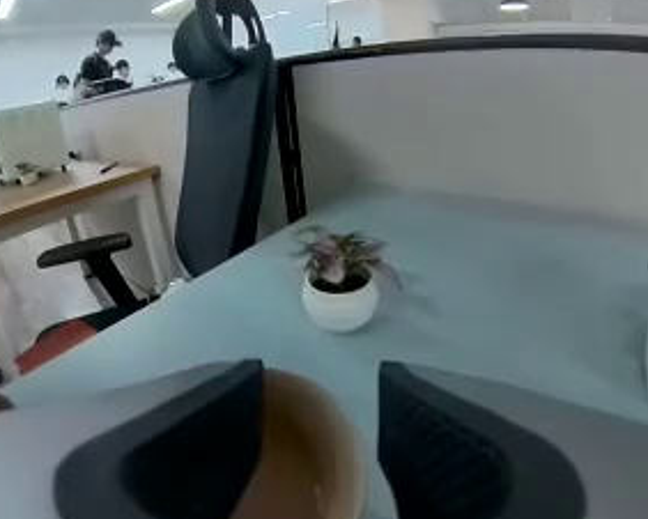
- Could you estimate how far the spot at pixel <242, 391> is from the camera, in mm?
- approx. 93 millimeters
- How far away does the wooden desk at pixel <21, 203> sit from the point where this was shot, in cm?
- approx. 75.2 centimeters
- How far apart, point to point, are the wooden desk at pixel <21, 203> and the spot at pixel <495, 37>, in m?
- approx. 1.144 meters
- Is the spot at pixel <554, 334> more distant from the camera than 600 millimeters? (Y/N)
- N
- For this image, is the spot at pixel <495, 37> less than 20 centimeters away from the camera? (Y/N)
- N
